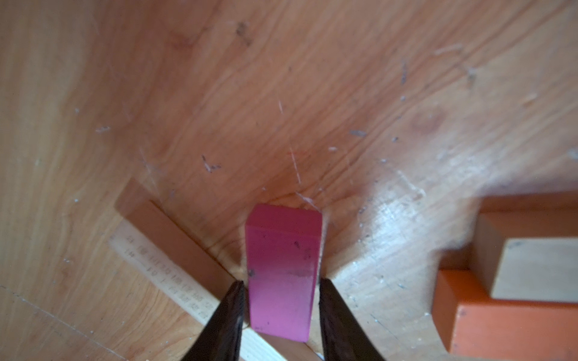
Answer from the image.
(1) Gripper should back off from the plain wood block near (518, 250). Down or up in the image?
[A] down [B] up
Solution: A
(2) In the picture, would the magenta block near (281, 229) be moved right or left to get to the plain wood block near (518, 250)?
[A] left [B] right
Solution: B
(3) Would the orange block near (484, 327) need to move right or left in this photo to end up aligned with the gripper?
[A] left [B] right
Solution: A
